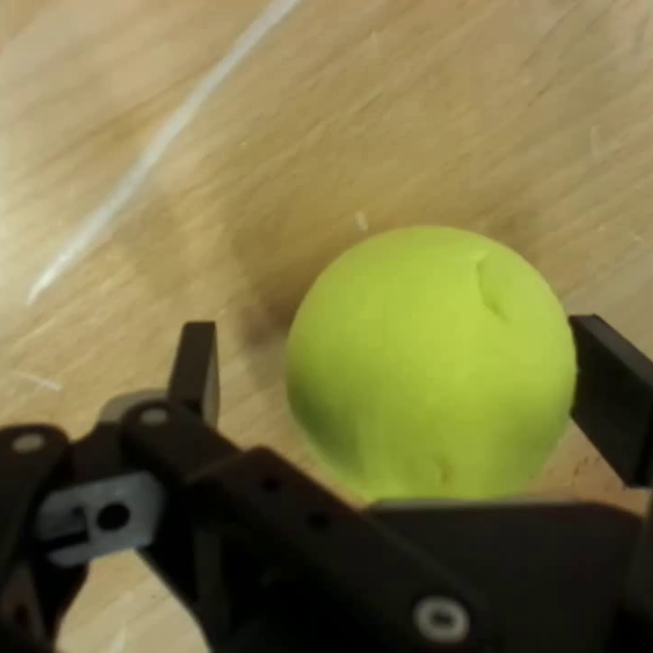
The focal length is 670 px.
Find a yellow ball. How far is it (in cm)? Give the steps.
Location: (430, 362)
Opposite edges: (285, 364), (577, 361)
Span in the image = √((577 - 285)² + (364 - 361)²) = 292 px
Actual span ≈ 5.9 cm
Distance = focal length · actual span / span in the image = 670 · 5.9 / 292 = 13.5 cm
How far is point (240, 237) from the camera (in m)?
0.16
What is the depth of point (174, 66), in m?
0.14
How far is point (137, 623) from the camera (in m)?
0.20
